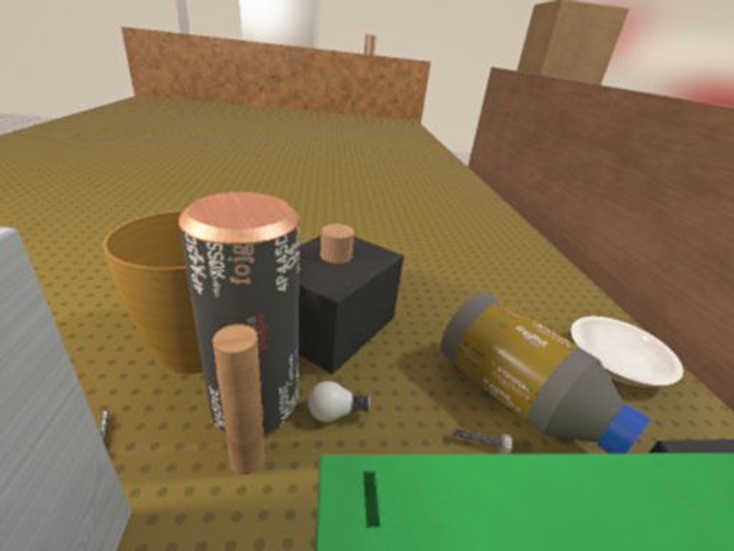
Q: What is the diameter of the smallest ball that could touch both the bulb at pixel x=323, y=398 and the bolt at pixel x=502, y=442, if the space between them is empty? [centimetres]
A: Approx. 5.3 centimetres
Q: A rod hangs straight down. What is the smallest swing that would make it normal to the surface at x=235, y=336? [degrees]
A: Approx. 0 degrees
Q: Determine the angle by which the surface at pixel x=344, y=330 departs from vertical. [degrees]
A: Approx. 0 degrees
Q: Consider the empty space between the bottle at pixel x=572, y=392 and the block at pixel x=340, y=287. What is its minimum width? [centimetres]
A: Approx. 5.5 centimetres
